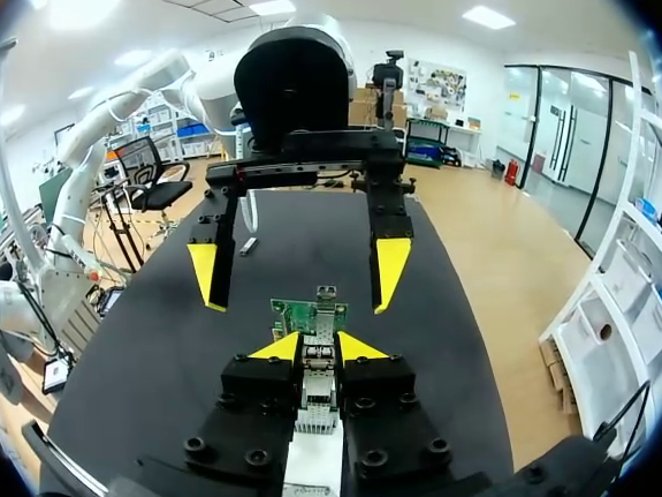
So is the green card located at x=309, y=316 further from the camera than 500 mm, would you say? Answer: No.
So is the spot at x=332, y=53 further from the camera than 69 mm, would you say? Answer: Yes.
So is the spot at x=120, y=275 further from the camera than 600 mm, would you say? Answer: Yes.
